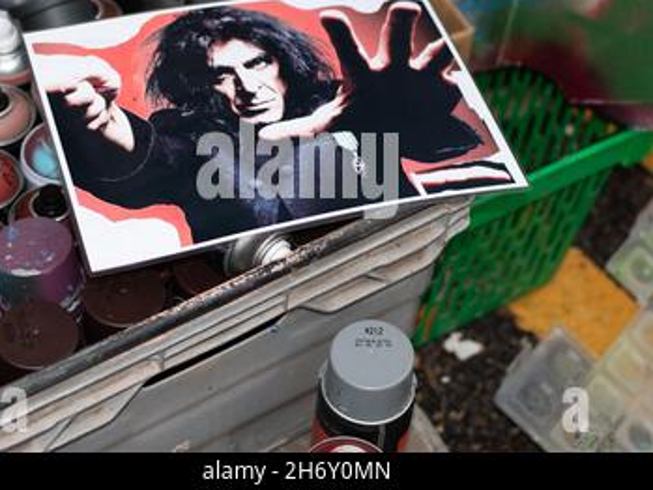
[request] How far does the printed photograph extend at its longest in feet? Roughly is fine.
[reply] 1
